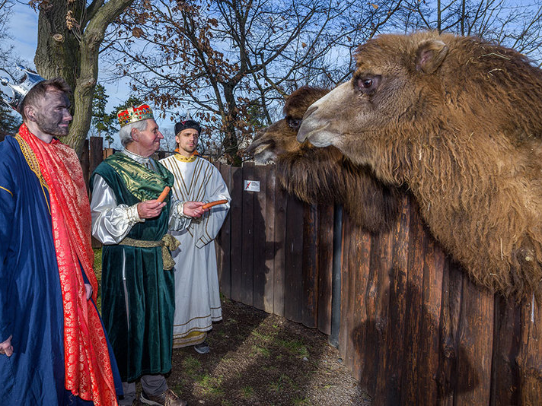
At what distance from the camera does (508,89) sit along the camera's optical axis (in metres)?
2.11

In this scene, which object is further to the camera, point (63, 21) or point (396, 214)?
point (63, 21)

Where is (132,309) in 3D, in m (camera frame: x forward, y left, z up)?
(3.43, 1.20, -0.93)

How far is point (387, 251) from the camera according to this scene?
3.45m

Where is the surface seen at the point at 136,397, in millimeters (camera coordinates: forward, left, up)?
(3944, 1344, -1946)

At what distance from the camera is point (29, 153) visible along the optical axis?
95.5 inches

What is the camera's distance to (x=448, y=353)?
2823 millimetres

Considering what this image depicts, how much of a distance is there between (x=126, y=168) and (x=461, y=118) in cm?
267

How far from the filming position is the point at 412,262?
3.14 meters

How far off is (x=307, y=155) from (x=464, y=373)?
231 cm

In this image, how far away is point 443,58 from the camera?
2299mm

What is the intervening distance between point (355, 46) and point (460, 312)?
6.72m

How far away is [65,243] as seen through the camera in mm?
2410

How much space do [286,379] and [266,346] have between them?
88cm

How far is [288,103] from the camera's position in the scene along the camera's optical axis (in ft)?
14.0

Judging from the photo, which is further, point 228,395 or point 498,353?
point 228,395

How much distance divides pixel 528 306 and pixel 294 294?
3.78m

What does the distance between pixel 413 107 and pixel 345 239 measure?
246cm

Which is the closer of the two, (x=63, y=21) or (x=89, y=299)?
(x=89, y=299)

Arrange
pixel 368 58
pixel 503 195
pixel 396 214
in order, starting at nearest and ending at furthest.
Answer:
pixel 503 195 → pixel 368 58 → pixel 396 214

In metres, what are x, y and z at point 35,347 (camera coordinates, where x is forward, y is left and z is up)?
(2.26, 1.36, -0.83)

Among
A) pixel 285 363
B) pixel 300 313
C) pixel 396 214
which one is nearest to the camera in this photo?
pixel 396 214

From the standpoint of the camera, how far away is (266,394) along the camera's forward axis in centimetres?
412
